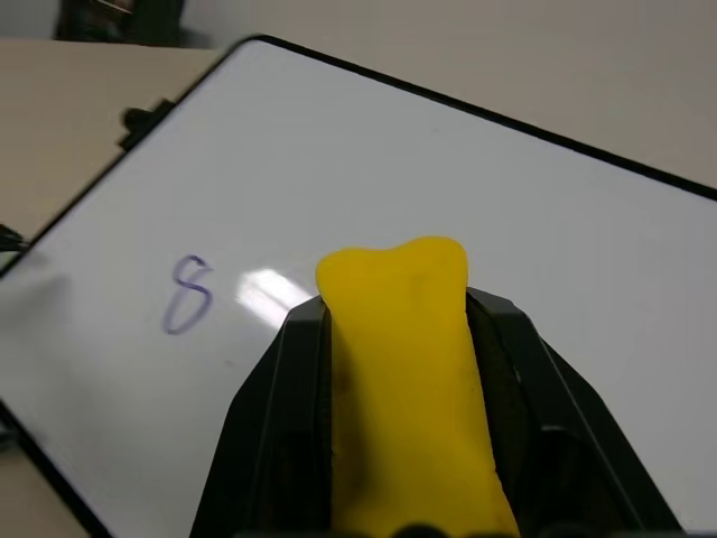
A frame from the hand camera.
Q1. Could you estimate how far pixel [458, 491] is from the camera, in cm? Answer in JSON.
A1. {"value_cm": 6.9}

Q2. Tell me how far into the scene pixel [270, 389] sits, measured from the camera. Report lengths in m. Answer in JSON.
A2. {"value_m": 0.067}

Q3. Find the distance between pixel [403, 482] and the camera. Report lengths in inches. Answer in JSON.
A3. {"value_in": 2.8}

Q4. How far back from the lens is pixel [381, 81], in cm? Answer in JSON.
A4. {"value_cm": 20.1}

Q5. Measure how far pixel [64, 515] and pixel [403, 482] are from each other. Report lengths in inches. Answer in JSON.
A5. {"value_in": 5.0}

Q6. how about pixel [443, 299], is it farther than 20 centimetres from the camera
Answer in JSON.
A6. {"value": false}

